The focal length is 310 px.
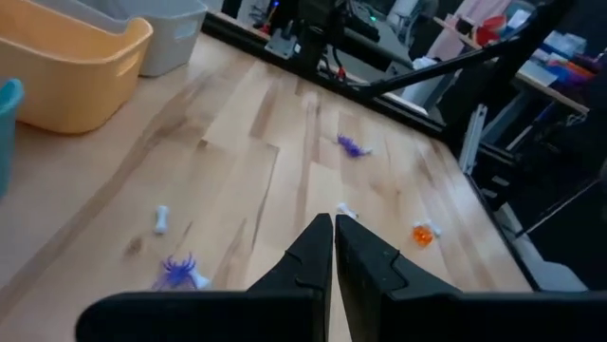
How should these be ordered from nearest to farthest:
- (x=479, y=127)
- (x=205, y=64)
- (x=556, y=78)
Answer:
1. (x=205, y=64)
2. (x=479, y=127)
3. (x=556, y=78)

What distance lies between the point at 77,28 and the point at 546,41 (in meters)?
2.65

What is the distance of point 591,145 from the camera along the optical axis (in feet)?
2.14

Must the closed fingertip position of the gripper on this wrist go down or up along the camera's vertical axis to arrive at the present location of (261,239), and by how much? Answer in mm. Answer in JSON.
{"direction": "down", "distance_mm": 39}

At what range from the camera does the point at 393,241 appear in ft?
1.14

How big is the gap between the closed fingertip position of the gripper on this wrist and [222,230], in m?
0.17

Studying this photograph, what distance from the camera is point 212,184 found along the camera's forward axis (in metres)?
0.30

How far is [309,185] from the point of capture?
1.185 ft

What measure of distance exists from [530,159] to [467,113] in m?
0.22

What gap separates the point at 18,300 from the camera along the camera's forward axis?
0.17 metres

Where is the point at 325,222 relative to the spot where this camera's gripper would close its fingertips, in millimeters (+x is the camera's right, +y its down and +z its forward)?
(-4, -4, -13)

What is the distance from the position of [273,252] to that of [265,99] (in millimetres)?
283

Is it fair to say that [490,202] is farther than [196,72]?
Yes

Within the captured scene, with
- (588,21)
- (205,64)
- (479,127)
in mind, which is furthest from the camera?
(588,21)

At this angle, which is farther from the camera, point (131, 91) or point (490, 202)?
point (490, 202)

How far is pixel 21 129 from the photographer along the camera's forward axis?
9.90 inches

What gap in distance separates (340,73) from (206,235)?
49.3 centimetres

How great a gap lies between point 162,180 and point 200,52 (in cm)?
31.9

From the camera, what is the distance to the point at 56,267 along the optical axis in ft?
0.62

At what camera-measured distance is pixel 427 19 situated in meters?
4.27

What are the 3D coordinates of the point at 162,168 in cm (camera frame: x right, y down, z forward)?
(-13.3, -0.5, 28.5)

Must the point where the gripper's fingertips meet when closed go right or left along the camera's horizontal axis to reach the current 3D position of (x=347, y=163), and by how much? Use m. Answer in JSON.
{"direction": "right", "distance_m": 0.049}

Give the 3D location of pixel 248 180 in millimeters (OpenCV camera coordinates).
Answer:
(-61, 7, 322)

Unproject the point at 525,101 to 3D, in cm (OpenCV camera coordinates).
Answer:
(151.0, -49.9, 209.1)

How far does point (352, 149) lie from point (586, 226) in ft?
7.89

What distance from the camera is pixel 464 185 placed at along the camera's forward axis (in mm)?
556

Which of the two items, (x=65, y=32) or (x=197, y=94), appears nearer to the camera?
(x=65, y=32)
